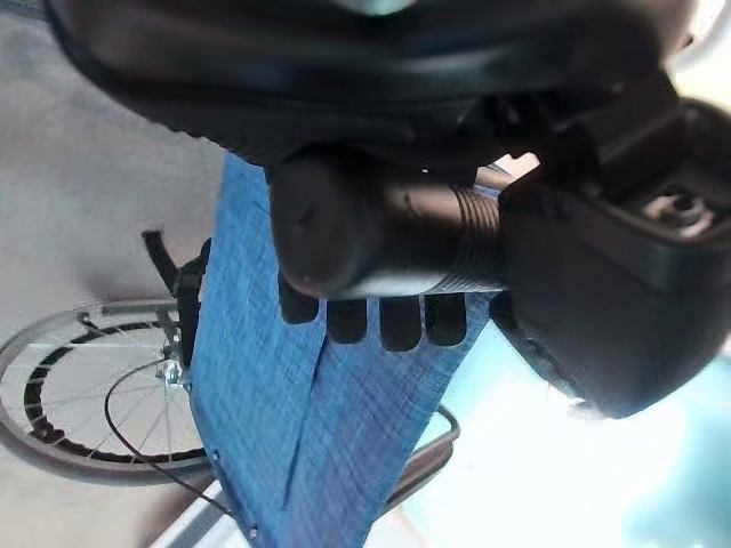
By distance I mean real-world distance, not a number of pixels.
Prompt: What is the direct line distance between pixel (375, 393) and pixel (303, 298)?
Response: ~130 millimeters

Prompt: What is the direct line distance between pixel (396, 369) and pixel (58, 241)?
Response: ~824 millimeters

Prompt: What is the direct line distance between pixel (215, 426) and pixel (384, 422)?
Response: ~355 millimeters

